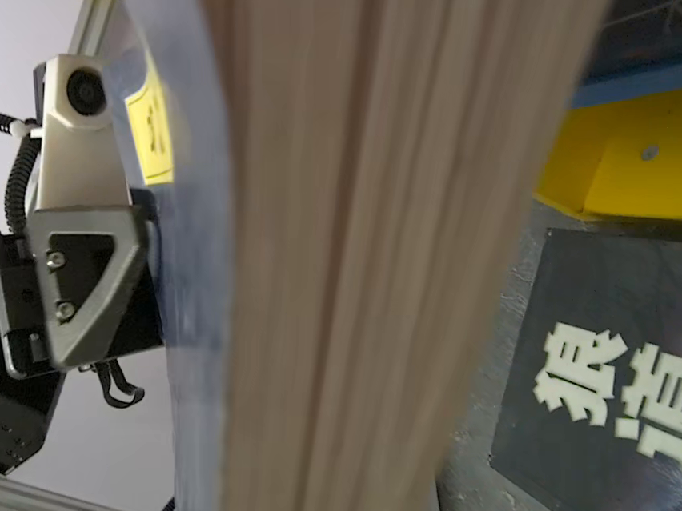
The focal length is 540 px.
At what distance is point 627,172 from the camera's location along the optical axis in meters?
0.367

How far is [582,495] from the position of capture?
0.315 metres

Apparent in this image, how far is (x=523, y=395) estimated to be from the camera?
14.17 inches

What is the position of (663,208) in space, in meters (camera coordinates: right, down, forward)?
(0.166, -0.023, 0.338)

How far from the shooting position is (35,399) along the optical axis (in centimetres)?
29.8

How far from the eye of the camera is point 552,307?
35.7cm

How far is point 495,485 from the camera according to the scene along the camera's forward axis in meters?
0.381

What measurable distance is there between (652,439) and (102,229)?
271 mm

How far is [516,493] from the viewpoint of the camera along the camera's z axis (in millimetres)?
366

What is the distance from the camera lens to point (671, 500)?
11.02 inches

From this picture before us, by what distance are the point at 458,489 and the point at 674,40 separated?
1.028 ft

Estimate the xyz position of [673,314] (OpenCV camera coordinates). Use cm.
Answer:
(15.4, 2.7, 30.3)

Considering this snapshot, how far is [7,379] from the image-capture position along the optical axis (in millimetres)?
291

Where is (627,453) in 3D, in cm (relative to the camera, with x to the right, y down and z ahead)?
(13.5, 9.1, 30.2)
